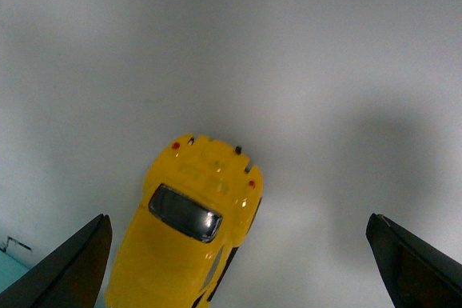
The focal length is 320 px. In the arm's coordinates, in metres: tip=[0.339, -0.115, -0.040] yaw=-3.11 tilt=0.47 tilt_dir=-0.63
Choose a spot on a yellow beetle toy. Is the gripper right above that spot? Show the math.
Yellow beetle toy: at (186, 250)
Going straight down, the gripper lands at: (236, 212)
Offset right in the image ≈ -0.014 m
Offset up in the image ≈ -0.013 m
Image right, in the arm's axes = (cos(yaw), sin(yaw)) = (cos(-3.11), sin(-3.11)) = (-1.000, -0.032)
Image up, in the arm's axes = (-sin(yaw), cos(yaw)) = (0.032, -1.000)
Move = offset right * image right + offset up * image up = -0.014 * (-1.000, -0.032) + (-0.013) * (0.032, -1.000) = (0.014, 0.013) m
New position = tip + move = (0.339, -0.115) + (0.014, 0.013) = (0.353, -0.102) m
Length of the move = sqrt(0.014^2 + 0.013^2) = 0.019 m
Lined up (within 0.02 m)? 0.019 < 0.02, so yes
